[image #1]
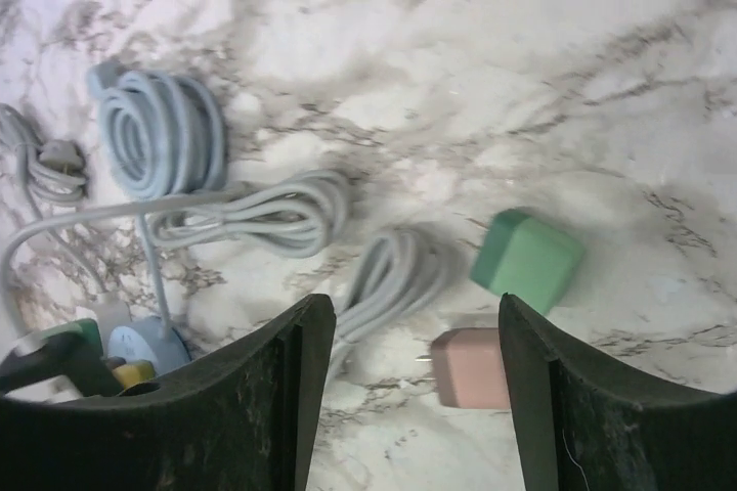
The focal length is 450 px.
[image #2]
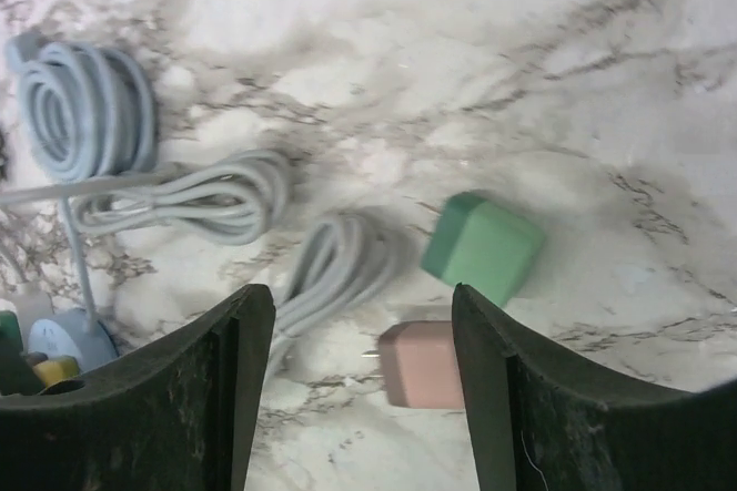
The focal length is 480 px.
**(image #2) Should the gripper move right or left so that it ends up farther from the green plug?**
left

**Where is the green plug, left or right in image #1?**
right

